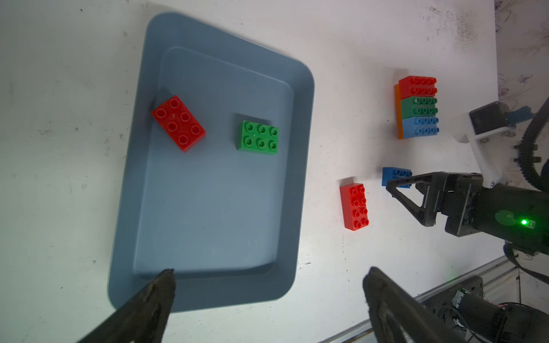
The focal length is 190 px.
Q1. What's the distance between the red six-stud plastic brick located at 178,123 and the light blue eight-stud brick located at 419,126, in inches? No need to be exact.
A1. Just about 15 in.

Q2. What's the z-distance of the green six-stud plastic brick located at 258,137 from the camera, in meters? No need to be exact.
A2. Approximately 0.24 m.

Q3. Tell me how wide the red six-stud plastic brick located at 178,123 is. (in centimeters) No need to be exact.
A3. Approximately 3 cm.

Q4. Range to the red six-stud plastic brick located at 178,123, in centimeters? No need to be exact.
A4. Somewhere near 20 cm.

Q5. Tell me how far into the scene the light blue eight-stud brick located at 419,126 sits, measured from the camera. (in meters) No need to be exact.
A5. Estimated at 0.33 m.

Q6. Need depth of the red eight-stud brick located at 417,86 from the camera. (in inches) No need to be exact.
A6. 13 in.

